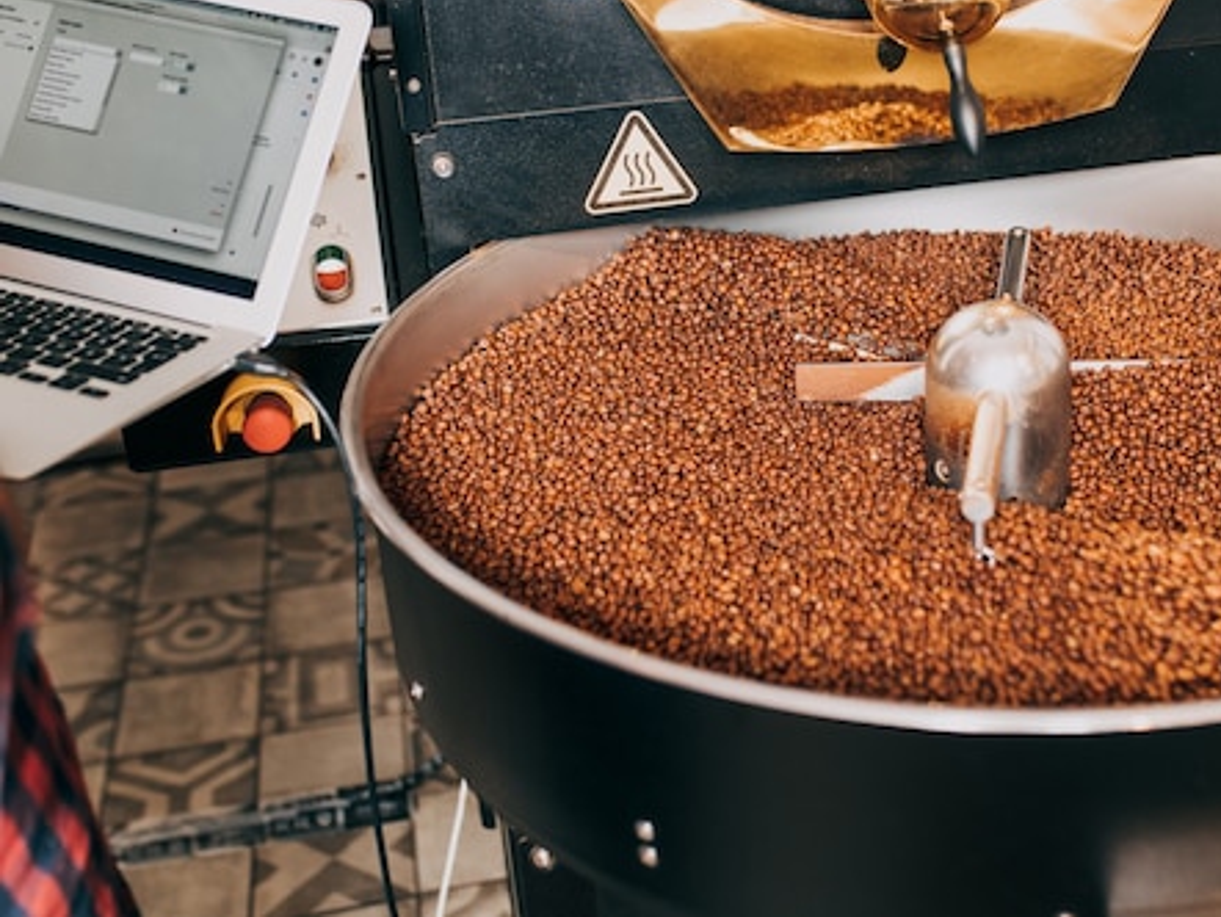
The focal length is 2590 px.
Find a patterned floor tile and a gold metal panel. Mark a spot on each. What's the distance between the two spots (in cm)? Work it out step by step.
Patterned floor tile: at (330, 758), depth ≈ 282.6 cm
Gold metal panel: at (907, 95), depth ≈ 186.8 cm
Difference in the image plane ≈ 88.3 cm
Depth difference = 282.6 - 186.8 = 95.8 cm
Total distance = sqrt(difference in the image plane^2 + depth difference^2) = sqrt(88.3^2 + 95.8^2) = 130.3 cm
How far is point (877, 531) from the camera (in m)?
1.662
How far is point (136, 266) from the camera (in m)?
1.972
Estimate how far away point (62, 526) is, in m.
3.419
